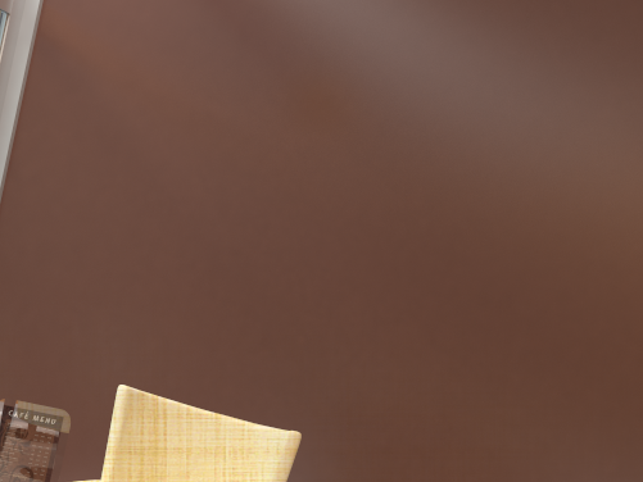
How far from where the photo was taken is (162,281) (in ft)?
17.3

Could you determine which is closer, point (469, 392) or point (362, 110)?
point (469, 392)

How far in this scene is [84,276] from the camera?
17.7 feet

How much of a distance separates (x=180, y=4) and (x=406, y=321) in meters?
1.85

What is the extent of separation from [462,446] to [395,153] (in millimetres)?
1291

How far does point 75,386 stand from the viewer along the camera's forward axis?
17.5ft

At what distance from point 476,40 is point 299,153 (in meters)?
0.90

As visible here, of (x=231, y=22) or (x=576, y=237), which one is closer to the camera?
(x=576, y=237)

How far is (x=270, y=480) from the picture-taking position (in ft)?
12.3

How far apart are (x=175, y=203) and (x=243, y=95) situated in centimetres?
58

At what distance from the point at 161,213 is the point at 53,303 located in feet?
2.28

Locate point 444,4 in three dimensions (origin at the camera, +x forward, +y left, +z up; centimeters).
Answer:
(499, -53, 101)

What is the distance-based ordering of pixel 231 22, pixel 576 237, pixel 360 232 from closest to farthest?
1. pixel 576 237
2. pixel 360 232
3. pixel 231 22

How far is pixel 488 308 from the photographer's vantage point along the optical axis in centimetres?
473

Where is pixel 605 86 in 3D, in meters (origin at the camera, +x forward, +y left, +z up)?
(4.68, -1.14, 0.62)

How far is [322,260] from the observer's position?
16.5 feet

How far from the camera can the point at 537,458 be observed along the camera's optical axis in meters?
4.57

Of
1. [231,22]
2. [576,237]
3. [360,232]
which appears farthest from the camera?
[231,22]

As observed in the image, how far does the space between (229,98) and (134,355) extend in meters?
1.27

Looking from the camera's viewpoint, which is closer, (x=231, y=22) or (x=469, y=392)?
(x=469, y=392)

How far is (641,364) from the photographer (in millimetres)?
4452

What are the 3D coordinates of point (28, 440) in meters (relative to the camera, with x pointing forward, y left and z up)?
(3.04, 0.80, -0.54)

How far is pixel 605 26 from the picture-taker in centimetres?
472
